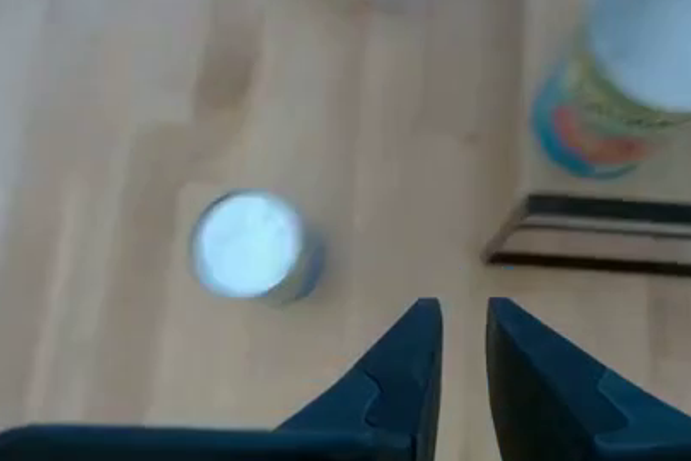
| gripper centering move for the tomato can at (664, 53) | right: 8.7 cm and up: 4.6 cm |
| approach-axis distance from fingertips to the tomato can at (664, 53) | 12.3 cm |
